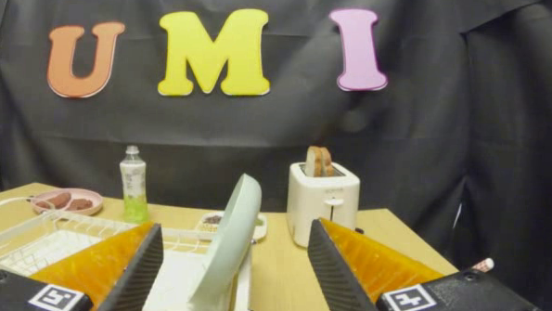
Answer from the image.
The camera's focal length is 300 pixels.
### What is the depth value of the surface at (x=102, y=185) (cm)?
86.3

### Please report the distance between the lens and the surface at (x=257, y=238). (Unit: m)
0.610

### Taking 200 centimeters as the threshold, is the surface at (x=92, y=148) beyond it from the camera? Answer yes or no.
No.

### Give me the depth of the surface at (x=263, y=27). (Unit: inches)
33.5

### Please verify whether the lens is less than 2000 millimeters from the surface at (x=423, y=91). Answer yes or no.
Yes.

